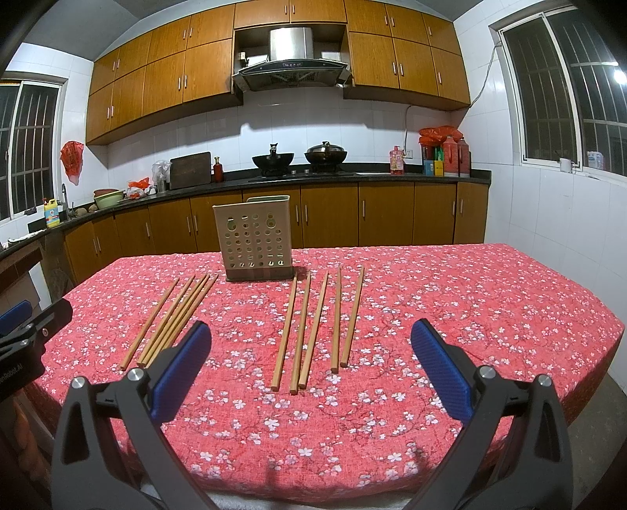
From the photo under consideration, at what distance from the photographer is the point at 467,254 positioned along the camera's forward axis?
51.9 cm

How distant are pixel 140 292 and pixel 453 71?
2566 millimetres

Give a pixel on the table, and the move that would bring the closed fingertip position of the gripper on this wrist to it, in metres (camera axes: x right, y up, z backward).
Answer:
[490, 298], offset (0.296, -0.034, -0.190)

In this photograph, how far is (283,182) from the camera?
58.37 inches

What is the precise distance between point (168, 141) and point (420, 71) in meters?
2.346

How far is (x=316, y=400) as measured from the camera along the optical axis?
0.631 ft

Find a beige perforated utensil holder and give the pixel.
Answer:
(254, 239)

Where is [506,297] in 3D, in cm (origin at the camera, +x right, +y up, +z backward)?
(33.4, -7.2, -31.1)

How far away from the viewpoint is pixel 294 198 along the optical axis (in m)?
1.526

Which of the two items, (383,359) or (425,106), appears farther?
(425,106)

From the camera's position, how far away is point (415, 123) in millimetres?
1901

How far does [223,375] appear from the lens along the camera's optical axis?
21.9 cm

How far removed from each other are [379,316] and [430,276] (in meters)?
0.177

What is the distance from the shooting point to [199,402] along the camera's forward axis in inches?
7.16

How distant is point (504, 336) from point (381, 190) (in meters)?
1.442

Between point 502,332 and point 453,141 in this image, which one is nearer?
point 502,332

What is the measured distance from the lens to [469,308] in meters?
0.302

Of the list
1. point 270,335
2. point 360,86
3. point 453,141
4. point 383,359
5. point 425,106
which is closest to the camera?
point 383,359

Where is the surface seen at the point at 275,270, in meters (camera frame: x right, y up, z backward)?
(-0.068, -0.026, -0.436)
